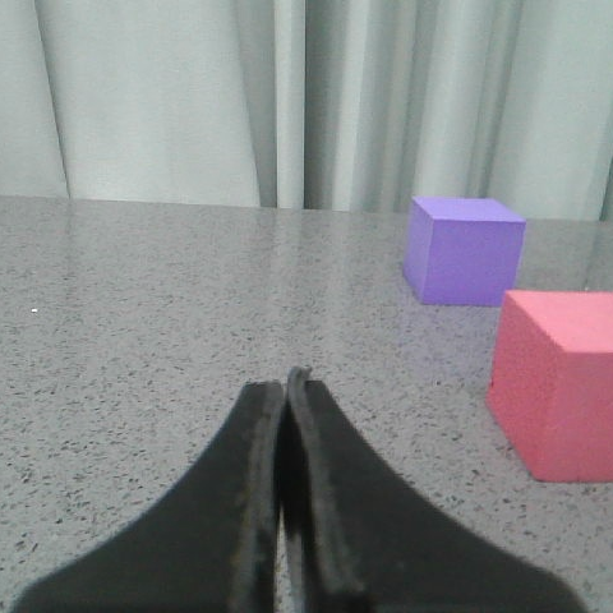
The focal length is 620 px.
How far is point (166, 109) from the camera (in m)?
0.621
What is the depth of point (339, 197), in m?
0.666
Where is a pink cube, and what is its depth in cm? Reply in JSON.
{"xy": [589, 392], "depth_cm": 24.0}
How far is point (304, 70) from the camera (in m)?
0.625
